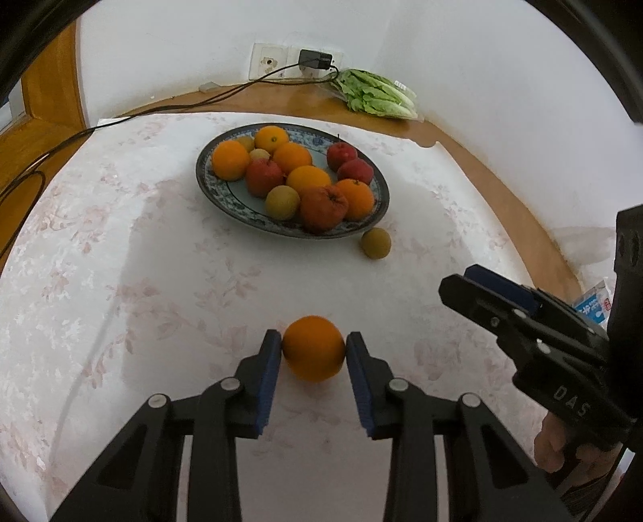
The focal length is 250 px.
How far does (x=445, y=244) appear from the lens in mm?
226

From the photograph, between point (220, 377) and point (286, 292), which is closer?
point (220, 377)

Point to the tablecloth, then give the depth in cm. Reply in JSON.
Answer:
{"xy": [120, 281], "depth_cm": 12.8}

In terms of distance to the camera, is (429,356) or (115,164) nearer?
(429,356)

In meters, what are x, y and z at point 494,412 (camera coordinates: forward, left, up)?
(0.140, -0.155, -0.116)

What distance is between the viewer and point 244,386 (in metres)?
0.08

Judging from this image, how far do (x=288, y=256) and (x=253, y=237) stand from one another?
0.03m

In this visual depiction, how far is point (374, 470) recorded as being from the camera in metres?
0.11

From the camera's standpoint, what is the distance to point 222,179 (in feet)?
0.60

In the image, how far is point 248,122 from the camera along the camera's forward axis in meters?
0.28

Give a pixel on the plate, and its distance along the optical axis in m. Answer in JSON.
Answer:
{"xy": [225, 197], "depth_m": 0.177}

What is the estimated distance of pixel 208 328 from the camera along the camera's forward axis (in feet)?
0.43

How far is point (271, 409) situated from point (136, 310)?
10.0cm

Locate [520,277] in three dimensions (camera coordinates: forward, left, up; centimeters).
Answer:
(23.7, -27.5, -0.4)

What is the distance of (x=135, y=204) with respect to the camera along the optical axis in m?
0.16

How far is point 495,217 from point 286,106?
372 mm

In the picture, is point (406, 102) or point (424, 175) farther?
point (406, 102)

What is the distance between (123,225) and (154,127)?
0.19m

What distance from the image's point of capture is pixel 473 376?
155mm
